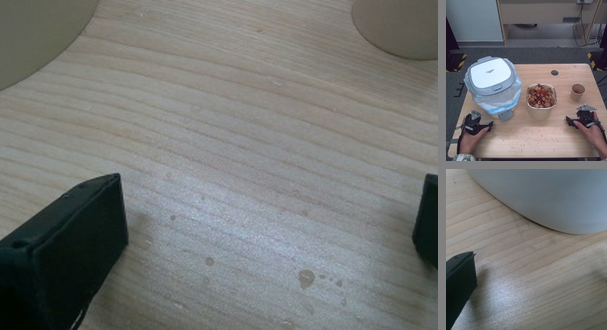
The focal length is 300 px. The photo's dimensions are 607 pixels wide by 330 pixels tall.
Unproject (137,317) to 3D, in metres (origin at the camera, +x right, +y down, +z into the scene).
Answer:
(-0.024, 0.045, 0.090)

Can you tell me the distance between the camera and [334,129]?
0.112 metres

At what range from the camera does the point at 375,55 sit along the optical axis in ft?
0.417

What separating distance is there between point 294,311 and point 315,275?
12 millimetres

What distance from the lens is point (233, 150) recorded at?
0.111 meters

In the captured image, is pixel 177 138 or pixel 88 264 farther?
pixel 177 138

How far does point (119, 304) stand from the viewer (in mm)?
92

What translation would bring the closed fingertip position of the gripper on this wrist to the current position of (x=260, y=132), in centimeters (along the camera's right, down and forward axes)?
(-0.2, -1.9, 0.3)

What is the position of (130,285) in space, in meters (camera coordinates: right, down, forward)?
(-0.027, 0.037, 0.094)

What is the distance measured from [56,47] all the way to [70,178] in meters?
0.064

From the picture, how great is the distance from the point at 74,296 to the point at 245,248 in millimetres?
50

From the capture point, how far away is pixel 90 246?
0.230 ft

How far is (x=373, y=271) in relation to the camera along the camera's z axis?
89 millimetres

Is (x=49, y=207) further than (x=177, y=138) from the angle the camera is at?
No

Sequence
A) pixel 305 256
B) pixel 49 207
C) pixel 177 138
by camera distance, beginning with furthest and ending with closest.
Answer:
pixel 177 138, pixel 305 256, pixel 49 207

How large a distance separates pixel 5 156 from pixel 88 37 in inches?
2.54

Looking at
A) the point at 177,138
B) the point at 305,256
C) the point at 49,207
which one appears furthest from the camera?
the point at 177,138

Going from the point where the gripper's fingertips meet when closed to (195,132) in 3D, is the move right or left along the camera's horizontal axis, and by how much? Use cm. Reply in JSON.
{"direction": "left", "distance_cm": 2.7}

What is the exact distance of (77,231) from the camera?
0.215ft

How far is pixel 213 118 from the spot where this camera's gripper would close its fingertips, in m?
0.033

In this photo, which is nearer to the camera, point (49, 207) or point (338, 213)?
point (49, 207)

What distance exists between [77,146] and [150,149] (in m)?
0.028

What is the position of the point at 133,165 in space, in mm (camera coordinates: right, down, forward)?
(-31, 0, 112)

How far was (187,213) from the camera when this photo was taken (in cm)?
10.2

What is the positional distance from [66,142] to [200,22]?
81 millimetres

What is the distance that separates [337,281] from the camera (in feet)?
0.292

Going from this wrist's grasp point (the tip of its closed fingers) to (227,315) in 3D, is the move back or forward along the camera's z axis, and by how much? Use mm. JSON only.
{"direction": "back", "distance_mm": 24}
